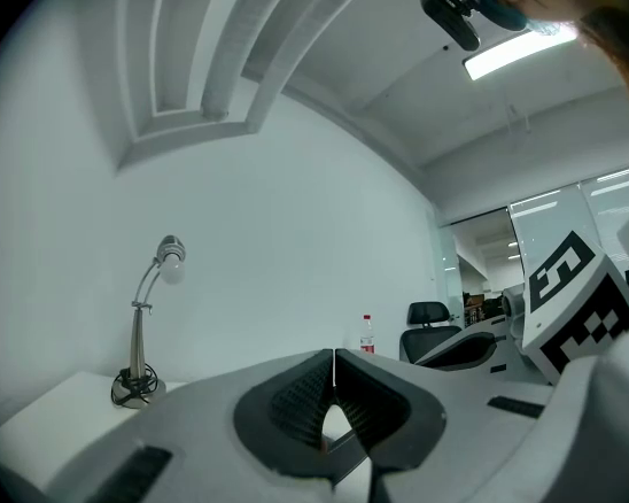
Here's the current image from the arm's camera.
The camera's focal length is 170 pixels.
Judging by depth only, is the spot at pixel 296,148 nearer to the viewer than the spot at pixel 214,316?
no
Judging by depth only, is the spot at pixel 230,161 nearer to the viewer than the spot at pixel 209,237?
no
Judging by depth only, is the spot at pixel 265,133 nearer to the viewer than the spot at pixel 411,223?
yes
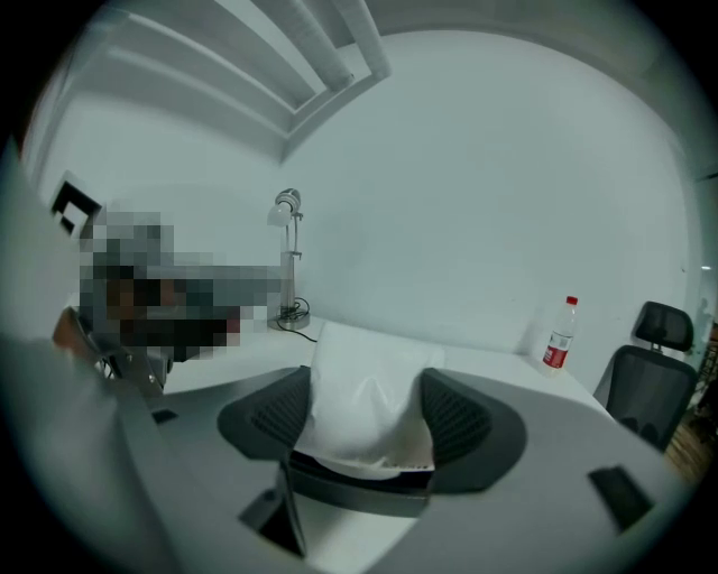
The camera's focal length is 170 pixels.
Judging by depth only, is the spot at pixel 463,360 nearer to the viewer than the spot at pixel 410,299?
yes
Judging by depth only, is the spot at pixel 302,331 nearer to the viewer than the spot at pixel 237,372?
no
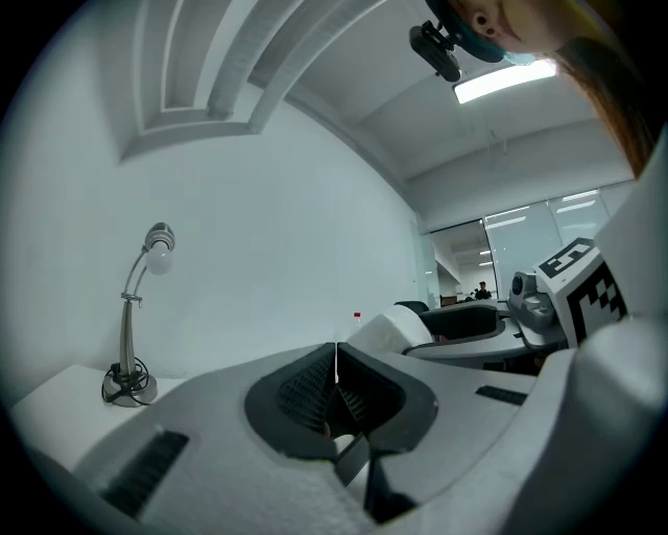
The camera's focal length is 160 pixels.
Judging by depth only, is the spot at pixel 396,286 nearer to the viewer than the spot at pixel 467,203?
yes
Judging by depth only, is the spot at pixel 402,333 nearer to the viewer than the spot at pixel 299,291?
yes
